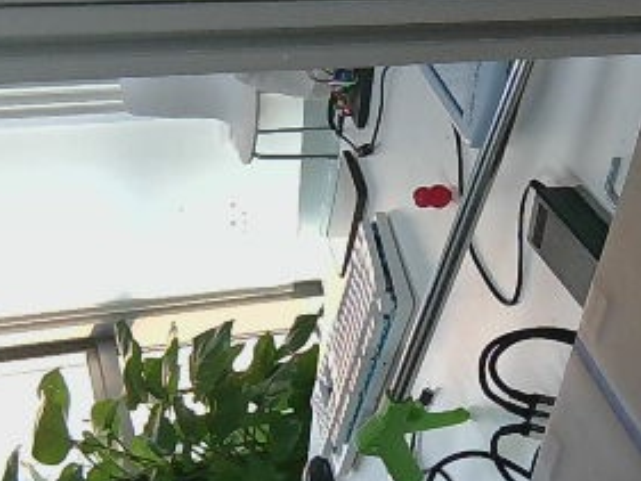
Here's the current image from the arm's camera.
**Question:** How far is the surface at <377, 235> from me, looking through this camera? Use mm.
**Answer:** 1154

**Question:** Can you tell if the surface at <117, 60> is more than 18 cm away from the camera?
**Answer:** yes

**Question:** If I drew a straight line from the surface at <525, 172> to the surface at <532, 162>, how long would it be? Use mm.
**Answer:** 15

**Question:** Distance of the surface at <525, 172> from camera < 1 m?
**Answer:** yes

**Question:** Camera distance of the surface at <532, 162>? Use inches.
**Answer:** 31.9

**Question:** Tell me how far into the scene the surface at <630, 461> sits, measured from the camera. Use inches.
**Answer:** 22.8

